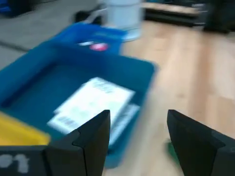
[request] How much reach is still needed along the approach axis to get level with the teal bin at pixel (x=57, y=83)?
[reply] About 227 mm
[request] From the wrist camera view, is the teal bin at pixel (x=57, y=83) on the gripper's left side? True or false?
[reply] True
